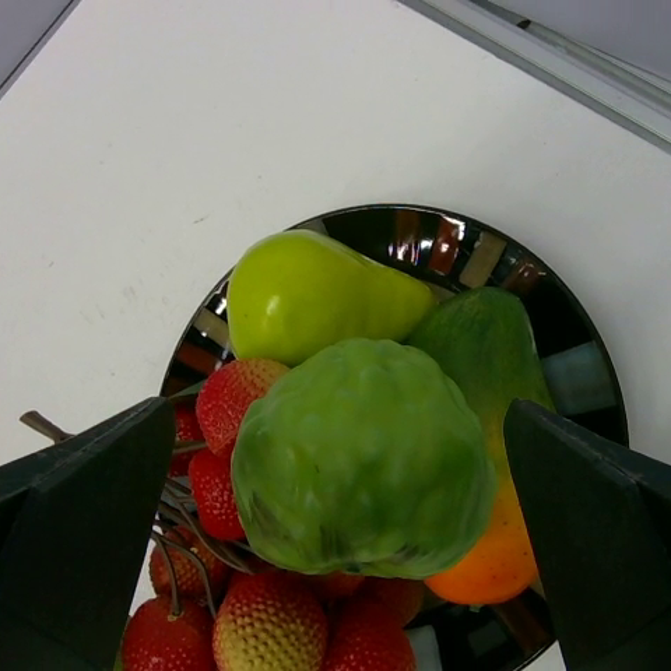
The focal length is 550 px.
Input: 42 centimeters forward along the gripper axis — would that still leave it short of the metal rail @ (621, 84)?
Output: No.
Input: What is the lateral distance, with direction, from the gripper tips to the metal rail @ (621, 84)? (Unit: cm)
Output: Right 13.9 centimeters.
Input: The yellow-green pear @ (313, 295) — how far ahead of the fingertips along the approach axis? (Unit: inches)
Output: Roughly 2.6 inches.
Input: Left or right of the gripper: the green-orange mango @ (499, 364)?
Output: Right.
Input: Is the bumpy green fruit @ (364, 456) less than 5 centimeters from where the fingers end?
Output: Yes.
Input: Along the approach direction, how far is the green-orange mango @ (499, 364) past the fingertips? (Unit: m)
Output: Roughly 0.039 meters.
